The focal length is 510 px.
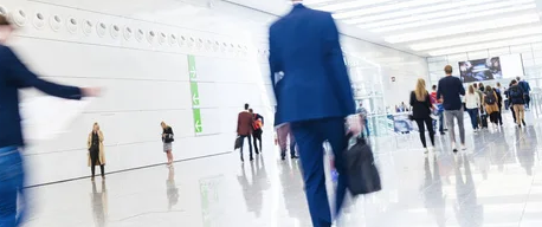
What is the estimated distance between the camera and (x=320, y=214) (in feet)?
11.2

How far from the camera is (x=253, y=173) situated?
11.0 meters

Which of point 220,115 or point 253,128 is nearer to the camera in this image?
point 253,128

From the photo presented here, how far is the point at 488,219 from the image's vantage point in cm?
410

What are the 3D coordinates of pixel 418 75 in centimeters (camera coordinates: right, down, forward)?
(1353, -353, 4651)

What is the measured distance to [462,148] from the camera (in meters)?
11.4

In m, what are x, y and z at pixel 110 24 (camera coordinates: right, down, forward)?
(-5.02, -2.80, 15.94)

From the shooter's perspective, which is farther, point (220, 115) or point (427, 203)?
point (220, 115)

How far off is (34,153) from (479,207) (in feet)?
37.4

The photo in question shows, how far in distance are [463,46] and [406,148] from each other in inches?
1218

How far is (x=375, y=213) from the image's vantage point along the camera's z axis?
499cm

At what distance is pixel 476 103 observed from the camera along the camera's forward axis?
17.9 m

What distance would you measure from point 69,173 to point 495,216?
1212cm

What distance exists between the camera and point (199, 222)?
532 cm

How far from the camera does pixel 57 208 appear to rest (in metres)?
7.88

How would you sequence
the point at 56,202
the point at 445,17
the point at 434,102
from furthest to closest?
the point at 445,17
the point at 434,102
the point at 56,202

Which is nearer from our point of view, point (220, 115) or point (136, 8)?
point (136, 8)

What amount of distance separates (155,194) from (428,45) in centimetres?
3491

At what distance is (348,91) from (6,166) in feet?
7.41

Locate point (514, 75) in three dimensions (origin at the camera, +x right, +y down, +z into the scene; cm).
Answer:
(2091, -331, 4348)

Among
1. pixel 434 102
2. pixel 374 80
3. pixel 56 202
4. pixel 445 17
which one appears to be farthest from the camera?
pixel 374 80

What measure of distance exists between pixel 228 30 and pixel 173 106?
5.06 m

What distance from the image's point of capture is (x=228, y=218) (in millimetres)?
5452
